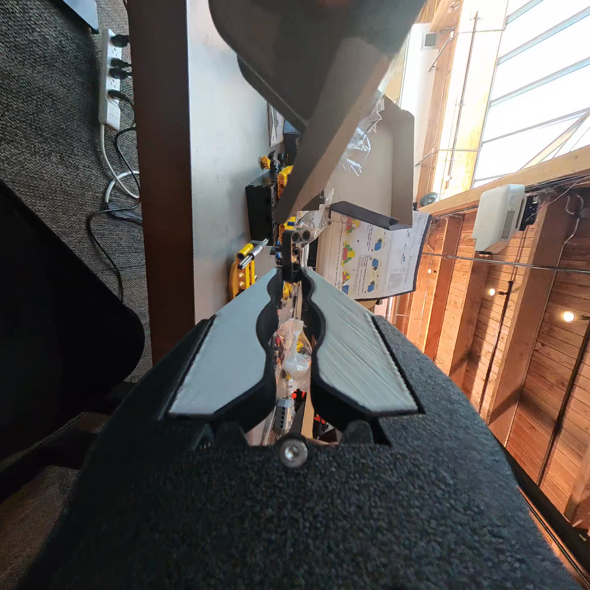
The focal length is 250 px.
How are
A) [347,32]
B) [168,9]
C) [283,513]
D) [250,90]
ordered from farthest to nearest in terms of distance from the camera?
[250,90] > [168,9] > [347,32] > [283,513]

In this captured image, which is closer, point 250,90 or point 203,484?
point 203,484

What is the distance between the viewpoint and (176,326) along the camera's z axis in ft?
0.52

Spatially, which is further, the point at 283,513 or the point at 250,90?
the point at 250,90

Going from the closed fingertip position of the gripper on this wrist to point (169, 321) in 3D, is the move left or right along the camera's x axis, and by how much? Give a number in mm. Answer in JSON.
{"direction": "left", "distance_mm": 80}

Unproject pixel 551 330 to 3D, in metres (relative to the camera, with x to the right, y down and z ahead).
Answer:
(3.081, 0.426, 2.970)

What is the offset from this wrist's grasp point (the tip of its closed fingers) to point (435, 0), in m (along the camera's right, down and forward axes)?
(2.799, -5.855, 4.774)

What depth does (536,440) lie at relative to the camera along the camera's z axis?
9.902 feet

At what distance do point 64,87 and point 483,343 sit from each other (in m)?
5.37

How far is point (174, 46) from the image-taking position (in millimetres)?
126

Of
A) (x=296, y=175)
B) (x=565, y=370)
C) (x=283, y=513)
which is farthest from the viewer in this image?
(x=565, y=370)

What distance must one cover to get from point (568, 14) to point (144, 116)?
7662mm

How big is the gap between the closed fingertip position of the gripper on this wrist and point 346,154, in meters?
0.52

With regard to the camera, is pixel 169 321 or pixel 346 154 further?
pixel 346 154

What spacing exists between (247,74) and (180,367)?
13.0cm

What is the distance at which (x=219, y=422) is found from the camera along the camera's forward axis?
0.204ft

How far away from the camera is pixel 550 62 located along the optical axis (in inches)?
177.40

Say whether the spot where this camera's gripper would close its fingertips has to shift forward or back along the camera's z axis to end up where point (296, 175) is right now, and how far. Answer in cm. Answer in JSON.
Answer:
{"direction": "back", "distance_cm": 5.7}

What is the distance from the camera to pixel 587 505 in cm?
223.1

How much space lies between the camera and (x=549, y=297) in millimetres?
3037

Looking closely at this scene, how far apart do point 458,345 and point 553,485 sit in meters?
2.18

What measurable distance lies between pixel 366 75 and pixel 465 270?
596.4 centimetres

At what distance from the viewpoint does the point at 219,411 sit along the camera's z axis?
2.49 inches

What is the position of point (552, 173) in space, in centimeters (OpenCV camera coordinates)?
(259.6, -122.4, 250.0)

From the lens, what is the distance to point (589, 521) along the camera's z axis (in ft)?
7.40

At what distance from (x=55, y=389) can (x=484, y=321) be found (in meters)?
5.31

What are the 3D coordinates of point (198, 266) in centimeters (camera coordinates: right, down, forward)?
(-6.1, -1.8, 15.7)
